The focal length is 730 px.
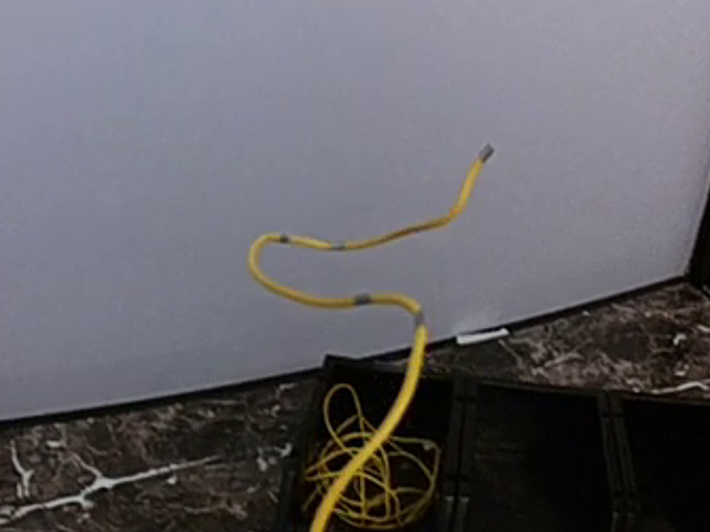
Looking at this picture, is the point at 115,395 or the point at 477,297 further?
the point at 477,297

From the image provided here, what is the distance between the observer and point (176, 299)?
2.137 ft

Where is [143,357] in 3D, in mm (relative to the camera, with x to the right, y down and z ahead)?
(-199, 89, 666)

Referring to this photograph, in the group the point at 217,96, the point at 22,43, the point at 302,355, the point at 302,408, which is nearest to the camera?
the point at 22,43

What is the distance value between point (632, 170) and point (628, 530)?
0.482 m

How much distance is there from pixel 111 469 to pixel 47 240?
0.201 metres

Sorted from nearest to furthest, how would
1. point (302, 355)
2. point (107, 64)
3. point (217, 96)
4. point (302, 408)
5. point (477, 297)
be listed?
point (107, 64) → point (217, 96) → point (302, 408) → point (302, 355) → point (477, 297)

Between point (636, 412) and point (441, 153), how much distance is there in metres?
0.302

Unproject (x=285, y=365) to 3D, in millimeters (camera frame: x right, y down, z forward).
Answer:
(-71, 102, 739)

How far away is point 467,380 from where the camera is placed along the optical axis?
1.952 ft

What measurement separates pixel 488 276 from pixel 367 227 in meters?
0.175

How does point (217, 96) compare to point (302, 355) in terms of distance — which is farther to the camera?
point (302, 355)

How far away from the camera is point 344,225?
0.685m

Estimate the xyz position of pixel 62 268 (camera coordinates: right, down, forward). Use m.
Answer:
(-0.250, 0.005, 0.589)

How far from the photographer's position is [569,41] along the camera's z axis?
692 millimetres

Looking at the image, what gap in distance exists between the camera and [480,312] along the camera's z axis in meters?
0.818

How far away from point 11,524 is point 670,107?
80.8 centimetres

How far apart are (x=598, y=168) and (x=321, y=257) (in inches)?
13.36

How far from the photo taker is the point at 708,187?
901mm

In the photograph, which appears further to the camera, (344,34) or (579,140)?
(579,140)

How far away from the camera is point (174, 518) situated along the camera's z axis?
0.542 meters

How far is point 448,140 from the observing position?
0.689m

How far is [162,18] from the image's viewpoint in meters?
0.524
